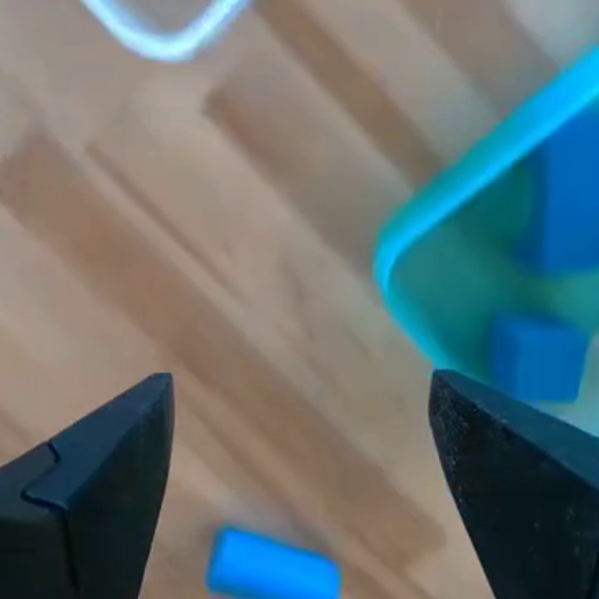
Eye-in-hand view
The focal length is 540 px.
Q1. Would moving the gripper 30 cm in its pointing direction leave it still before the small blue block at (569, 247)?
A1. Nope.

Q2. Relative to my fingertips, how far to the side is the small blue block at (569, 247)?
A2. About 113 mm right, I think.

